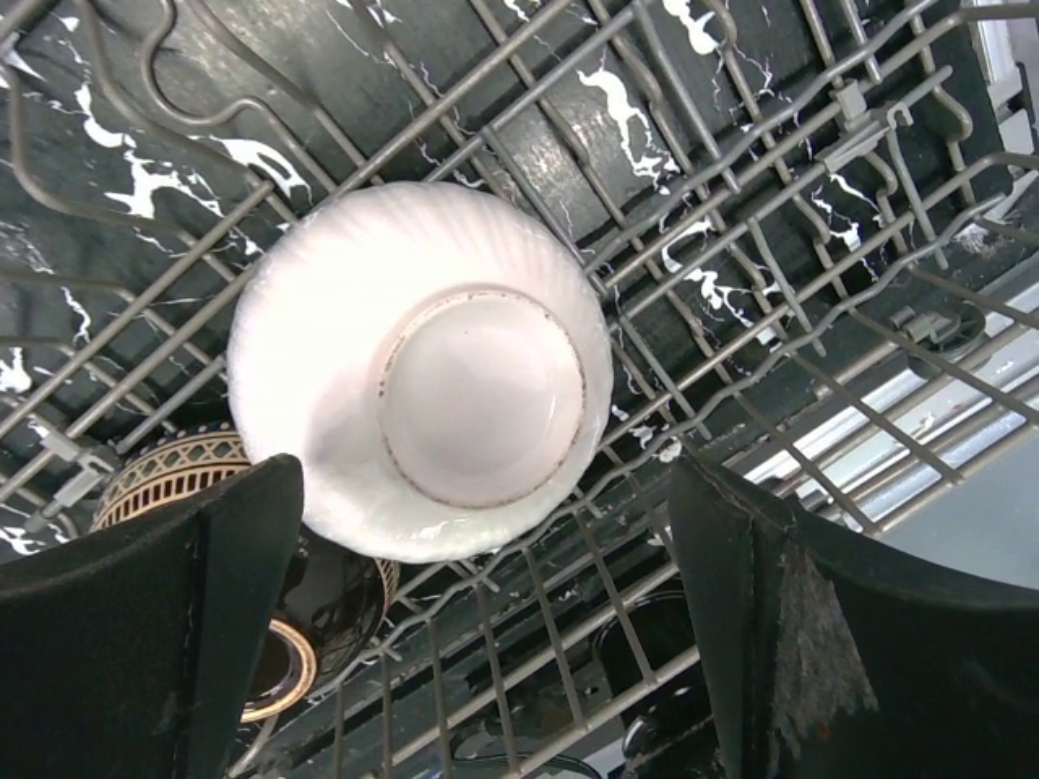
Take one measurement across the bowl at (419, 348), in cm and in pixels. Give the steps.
Real size ≈ 10.3 cm
Opposite edges: (301, 224), (544, 516)
Size in pixels = √((544 - 301)² + (516 - 224)²) = 380 px
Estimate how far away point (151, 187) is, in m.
0.20
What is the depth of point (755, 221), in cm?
23.2
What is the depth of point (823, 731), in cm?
7.9
